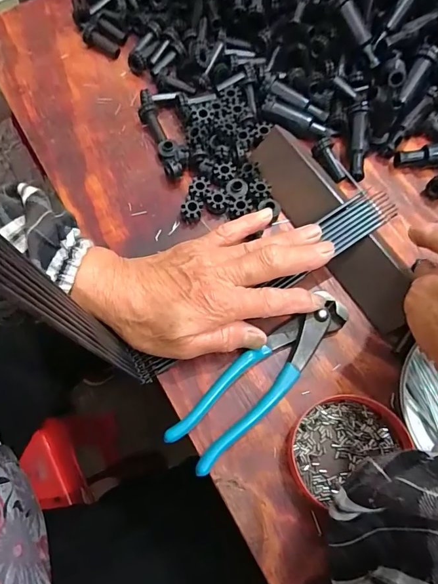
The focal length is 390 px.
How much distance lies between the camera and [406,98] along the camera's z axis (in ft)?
1.290

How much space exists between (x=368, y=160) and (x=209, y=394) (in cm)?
25.7

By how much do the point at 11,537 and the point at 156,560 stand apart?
0.737 feet

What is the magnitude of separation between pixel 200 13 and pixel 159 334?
32.1 cm

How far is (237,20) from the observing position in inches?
15.86

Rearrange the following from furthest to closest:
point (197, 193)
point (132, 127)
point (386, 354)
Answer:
1. point (132, 127)
2. point (197, 193)
3. point (386, 354)

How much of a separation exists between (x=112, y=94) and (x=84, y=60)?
0.056 meters

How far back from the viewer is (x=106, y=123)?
38.4cm

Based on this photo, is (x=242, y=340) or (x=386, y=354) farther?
(x=386, y=354)

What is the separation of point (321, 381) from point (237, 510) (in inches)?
4.43

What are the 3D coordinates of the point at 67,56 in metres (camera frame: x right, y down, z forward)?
(-0.159, -0.234, 0.419)

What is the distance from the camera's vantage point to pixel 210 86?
1.315 ft

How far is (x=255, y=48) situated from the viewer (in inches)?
16.56

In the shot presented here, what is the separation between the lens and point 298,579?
0.238 meters

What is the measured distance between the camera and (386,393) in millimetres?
300

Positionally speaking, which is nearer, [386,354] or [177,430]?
[177,430]

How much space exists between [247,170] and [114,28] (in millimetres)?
214

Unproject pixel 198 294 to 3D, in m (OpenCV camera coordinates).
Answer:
(-0.016, 0.004, 0.265)

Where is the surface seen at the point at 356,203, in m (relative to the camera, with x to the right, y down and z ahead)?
(0.100, -0.063, 0.329)

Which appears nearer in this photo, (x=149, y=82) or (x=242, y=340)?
(x=242, y=340)

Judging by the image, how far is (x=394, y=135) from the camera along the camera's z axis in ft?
1.265

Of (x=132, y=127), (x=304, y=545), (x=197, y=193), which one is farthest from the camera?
(x=132, y=127)

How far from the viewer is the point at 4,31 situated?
1.393ft
